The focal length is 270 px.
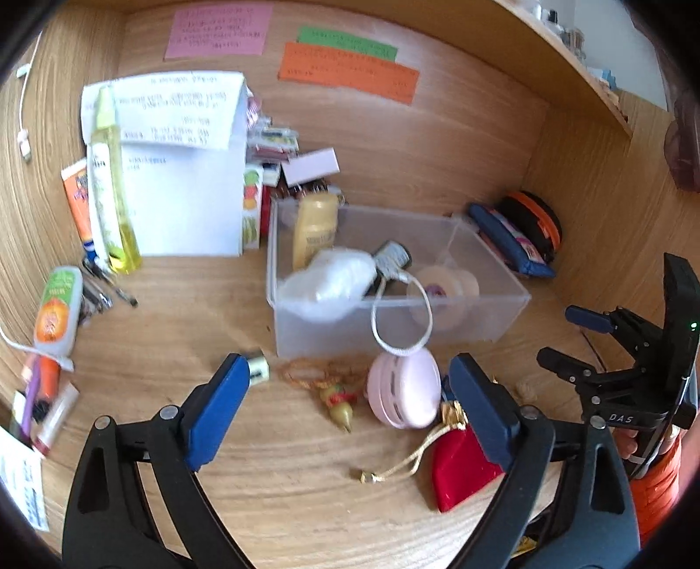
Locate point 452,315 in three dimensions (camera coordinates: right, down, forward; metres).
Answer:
(0.092, 0.030, 0.229)

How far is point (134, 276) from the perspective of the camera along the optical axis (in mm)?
242

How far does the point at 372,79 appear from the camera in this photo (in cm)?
31.7

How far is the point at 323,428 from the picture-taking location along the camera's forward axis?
18.1cm

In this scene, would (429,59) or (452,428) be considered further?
(429,59)

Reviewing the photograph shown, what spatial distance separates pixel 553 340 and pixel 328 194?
1.223ft

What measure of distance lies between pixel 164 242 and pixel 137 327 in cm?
12.4

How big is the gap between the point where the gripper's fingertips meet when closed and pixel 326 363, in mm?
105

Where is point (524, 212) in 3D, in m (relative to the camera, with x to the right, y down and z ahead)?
(0.332, -0.135, 0.423)

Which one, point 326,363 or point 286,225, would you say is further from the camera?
point 286,225

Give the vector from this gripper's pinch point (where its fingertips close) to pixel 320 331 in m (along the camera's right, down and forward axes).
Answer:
(-0.022, 0.003, 0.073)

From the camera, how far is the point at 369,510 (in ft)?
0.444

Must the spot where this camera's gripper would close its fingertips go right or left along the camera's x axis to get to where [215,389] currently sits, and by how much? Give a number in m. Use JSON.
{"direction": "left", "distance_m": 0.046}

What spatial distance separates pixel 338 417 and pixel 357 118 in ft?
1.287

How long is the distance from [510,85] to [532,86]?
1.78 inches

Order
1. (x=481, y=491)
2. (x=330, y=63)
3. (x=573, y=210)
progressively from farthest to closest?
(x=573, y=210), (x=330, y=63), (x=481, y=491)

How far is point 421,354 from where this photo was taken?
0.180 meters

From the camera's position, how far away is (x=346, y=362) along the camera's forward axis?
0.232 m

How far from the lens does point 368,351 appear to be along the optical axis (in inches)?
9.46

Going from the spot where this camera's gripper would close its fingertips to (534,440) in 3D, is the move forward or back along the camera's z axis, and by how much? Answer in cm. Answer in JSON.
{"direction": "back", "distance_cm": 8.0}

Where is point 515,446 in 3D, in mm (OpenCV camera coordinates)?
(46, 46, 54)

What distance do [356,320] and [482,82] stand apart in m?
0.465

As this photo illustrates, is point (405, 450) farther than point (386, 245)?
No

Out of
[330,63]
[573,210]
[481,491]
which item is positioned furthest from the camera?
[573,210]

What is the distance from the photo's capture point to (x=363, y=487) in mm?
148

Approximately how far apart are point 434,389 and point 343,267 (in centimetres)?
11.0

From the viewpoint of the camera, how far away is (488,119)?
387 mm
